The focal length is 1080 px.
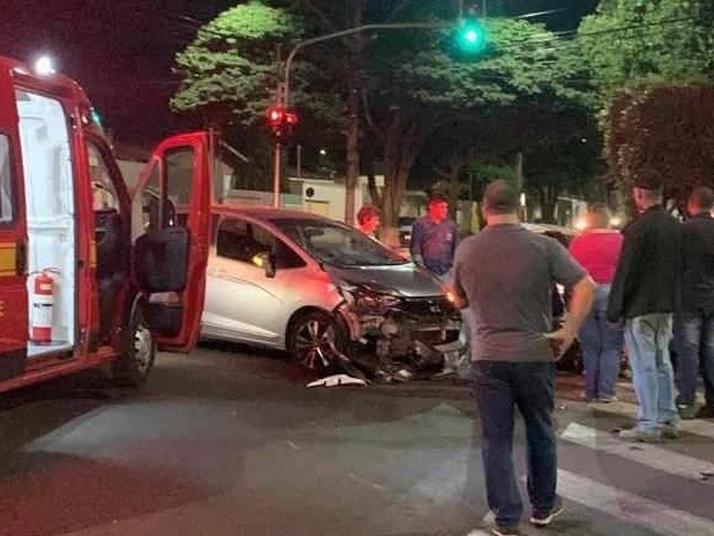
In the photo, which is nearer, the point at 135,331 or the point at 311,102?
the point at 135,331

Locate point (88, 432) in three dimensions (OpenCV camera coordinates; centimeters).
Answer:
(-192, 117, 768)

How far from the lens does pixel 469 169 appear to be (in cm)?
4674

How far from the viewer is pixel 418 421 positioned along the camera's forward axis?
832cm

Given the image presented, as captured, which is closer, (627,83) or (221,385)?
(221,385)

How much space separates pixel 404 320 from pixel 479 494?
12.5ft

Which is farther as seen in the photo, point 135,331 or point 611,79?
point 611,79

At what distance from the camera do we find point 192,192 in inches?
346

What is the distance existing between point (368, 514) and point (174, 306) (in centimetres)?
374

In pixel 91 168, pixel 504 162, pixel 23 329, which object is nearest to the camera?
pixel 23 329

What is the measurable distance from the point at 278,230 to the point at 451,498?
5.28m

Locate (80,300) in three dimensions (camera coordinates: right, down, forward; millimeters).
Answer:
(-2086, 248, 8139)

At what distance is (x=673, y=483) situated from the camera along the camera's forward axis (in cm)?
660

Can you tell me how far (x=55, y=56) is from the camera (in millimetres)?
33527

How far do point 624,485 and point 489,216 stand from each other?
2.15 m

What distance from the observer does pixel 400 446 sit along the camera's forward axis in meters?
7.46

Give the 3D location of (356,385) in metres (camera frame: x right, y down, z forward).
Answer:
(-0.01, 1.07, 9.74)

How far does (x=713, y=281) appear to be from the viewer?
8383 mm

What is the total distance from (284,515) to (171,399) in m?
3.39

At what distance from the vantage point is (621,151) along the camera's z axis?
25342 mm

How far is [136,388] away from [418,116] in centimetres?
2299

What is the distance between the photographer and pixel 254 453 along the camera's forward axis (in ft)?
23.5

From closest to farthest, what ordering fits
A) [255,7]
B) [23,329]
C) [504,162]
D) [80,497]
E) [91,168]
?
1. [80,497]
2. [23,329]
3. [91,168]
4. [255,7]
5. [504,162]
